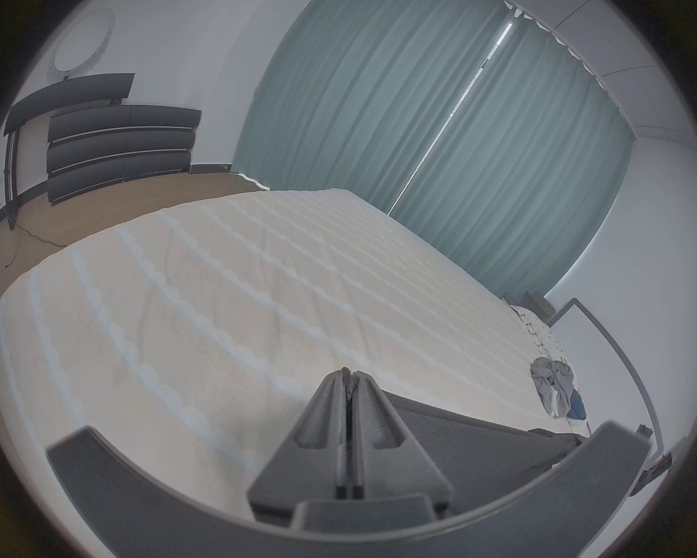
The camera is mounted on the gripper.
Question: What's the depth to the spot at column 507, row 173 (centimetres)?
Answer: It's roughly 103.0 cm from the lens.

Question: Given the spot at column 219, row 326 and the spot at column 196, row 154, return the one farther from the camera.
Answer: The spot at column 196, row 154, it's more distant.

Question: closest to cam between the spot at column 408, row 309 and the spot at column 237, row 426?
Answer: The spot at column 237, row 426 sits closer.

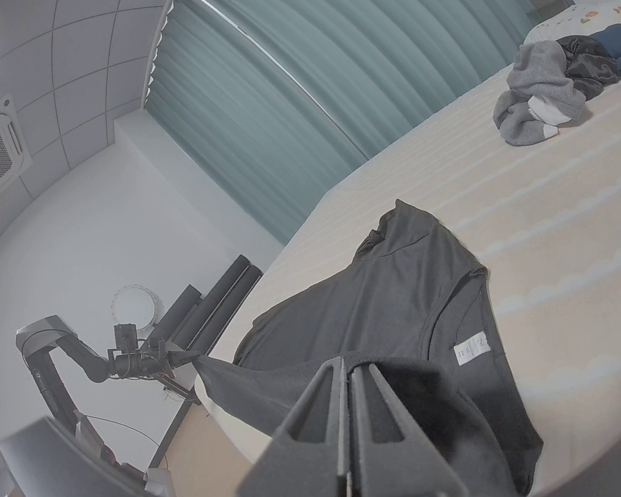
Question: What's the depth to the spot at column 483, row 185 (centimetres)?
Answer: It's roughly 27.1 cm from the lens.

Question: Given the spot at column 357, row 167 and the spot at column 270, row 157, return the one farther from the camera.
Answer: The spot at column 270, row 157, it's more distant.

Question: closest to cam between the spot at column 175, row 279 and the spot at column 356, row 65?
Answer: The spot at column 356, row 65 sits closer.

